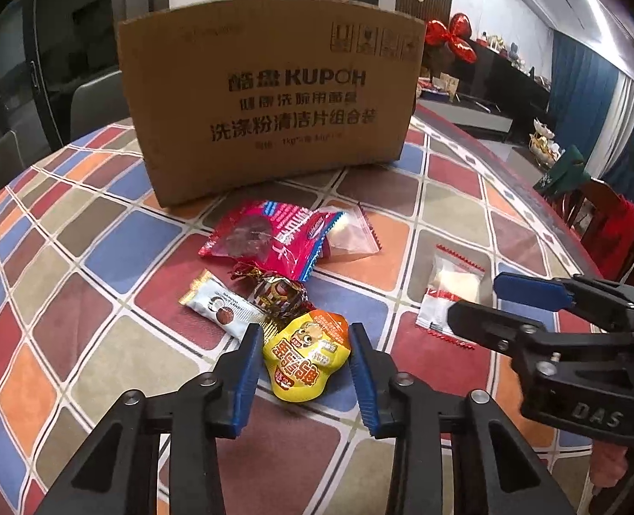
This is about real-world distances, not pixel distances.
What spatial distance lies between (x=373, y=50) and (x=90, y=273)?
0.269 m

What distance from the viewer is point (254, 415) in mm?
103

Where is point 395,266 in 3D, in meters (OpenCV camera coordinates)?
(0.052, 0.005, 0.168)

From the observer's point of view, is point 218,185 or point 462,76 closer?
point 218,185

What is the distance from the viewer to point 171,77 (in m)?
0.112

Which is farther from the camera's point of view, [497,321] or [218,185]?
[218,185]

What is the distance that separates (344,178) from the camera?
22.7 centimetres

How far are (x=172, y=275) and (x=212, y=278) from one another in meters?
0.034

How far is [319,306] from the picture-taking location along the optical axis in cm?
14.5

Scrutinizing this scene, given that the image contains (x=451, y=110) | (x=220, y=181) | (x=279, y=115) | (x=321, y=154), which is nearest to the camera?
(x=279, y=115)

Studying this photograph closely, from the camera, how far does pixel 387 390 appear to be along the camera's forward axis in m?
0.074

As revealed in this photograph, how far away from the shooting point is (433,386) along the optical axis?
4.62 inches

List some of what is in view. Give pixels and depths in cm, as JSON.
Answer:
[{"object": "table", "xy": [106, 349], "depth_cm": 11.0}]

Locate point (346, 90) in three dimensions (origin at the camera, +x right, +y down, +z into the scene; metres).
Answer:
(0.024, -0.126, 0.169)

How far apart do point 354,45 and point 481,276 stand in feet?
0.612

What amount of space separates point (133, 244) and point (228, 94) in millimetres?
127

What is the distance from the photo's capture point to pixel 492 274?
17.1 centimetres

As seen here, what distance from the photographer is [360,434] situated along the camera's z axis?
101mm
